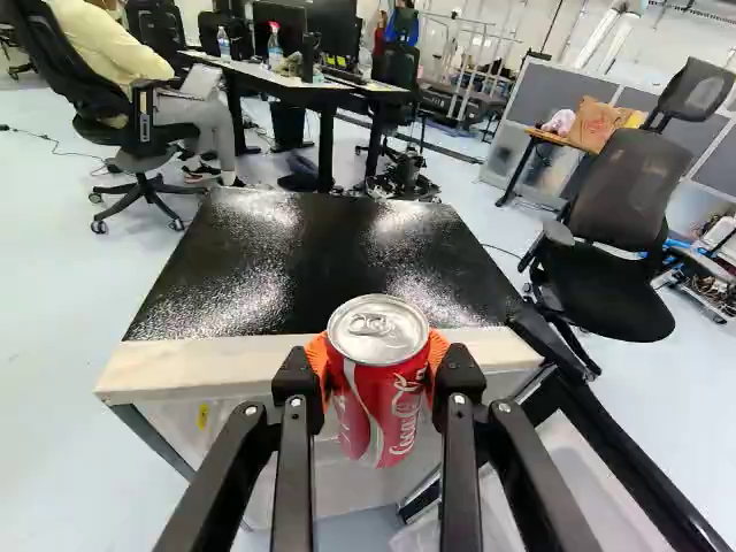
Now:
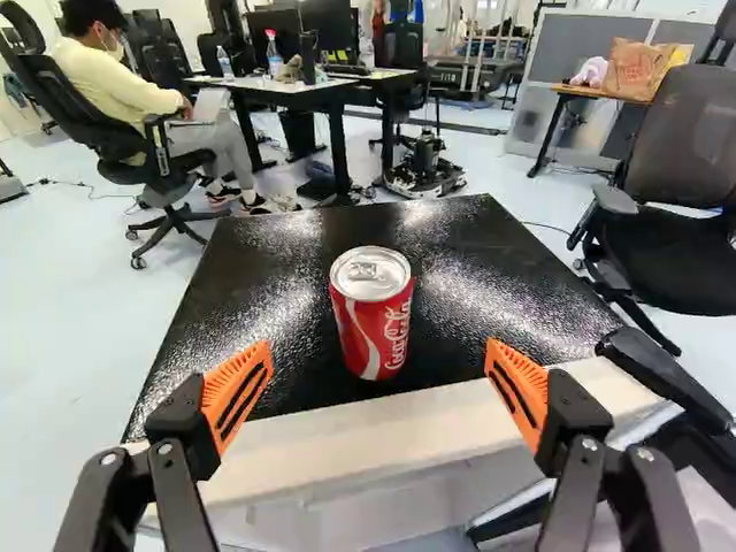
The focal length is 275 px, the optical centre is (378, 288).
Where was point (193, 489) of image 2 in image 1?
on the gripper
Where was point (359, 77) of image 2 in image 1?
[355, 85]
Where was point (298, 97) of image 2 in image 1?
[292, 91]
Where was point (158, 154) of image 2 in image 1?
[141, 120]
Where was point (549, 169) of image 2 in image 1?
[514, 202]
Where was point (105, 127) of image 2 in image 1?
[89, 83]
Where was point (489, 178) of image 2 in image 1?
[461, 200]
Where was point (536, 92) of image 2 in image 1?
[512, 131]
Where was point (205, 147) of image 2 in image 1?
[190, 122]
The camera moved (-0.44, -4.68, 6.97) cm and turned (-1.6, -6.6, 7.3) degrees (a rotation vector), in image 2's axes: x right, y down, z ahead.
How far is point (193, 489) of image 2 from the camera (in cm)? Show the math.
Match in image 1: it moves with the camera, so can't triangulate
Depth by eye ≈ 8.9 cm
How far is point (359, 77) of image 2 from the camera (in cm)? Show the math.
Match in image 1: (355, 85)
Lens distortion: small
Corrected for the turn = (355, 85) rotated by (1.6, 6.6, -7.3) degrees = (360, 77)
Parallax in x = 360 - 359 = 1 px, too small to triangulate
Depth by eye ≈ 170.0 cm
